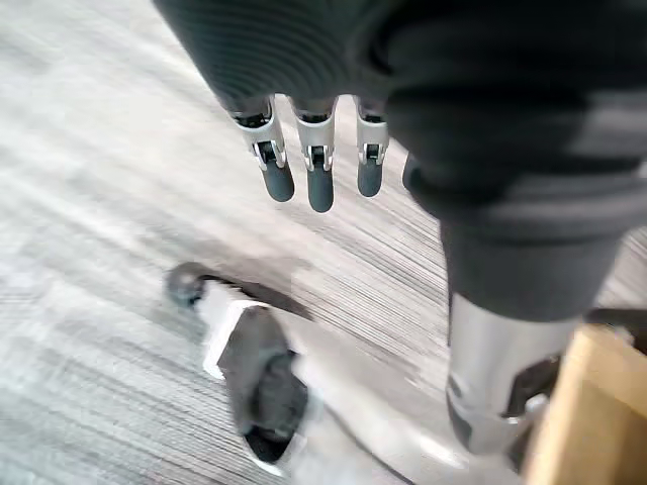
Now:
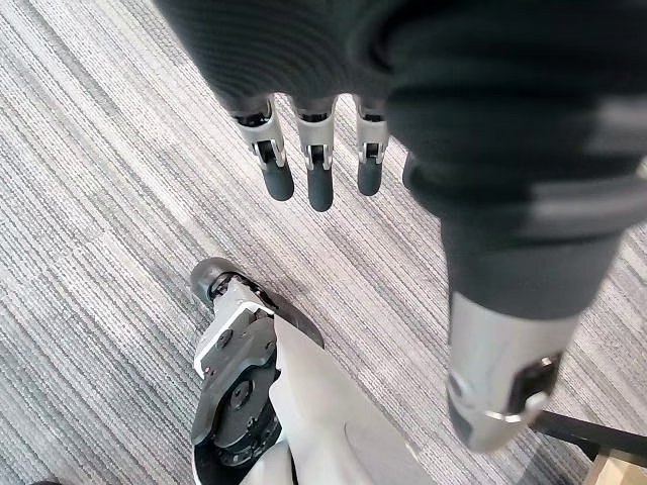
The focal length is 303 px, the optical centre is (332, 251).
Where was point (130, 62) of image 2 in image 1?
out of view
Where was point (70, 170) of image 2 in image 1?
out of view
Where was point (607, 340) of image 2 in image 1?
hidden
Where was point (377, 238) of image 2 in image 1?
hidden
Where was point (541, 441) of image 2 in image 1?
hidden
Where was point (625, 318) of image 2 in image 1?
hidden
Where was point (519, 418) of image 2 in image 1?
on the gripper
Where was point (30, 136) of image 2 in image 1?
out of view
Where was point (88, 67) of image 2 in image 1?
out of view
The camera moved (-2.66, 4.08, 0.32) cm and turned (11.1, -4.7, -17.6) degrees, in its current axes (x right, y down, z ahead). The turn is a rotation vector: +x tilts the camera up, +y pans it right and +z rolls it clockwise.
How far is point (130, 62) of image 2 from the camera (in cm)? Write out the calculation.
Same point in image 1: out of view, so can't triangulate
Depth by eye ≈ 48.5 cm
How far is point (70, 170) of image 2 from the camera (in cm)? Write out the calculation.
Same point in image 1: out of view, so can't triangulate
Depth by eye ≈ 44.6 cm
